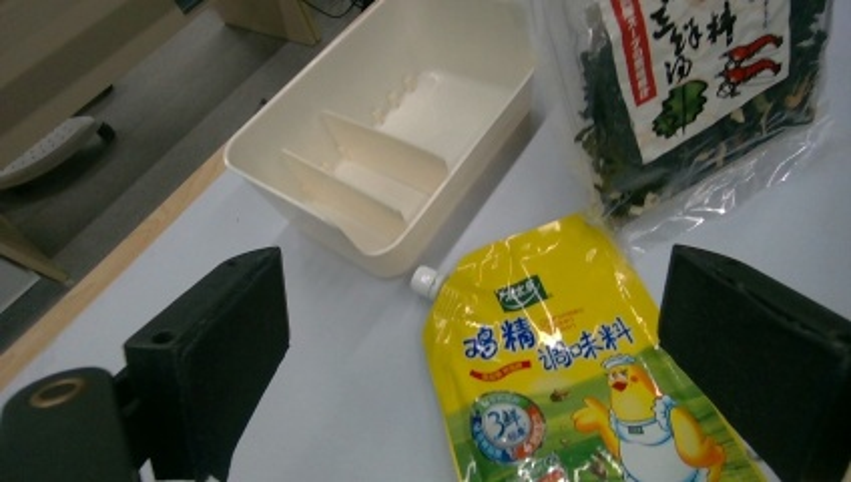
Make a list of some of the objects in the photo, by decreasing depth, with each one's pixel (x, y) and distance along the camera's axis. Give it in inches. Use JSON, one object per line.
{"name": "white plastic tray", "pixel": [370, 149], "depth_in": 14.1}
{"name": "yellow seasoning pouch", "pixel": [544, 356], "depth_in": 10.7}
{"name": "dried seaweed bag", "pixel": [709, 105], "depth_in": 10.2}

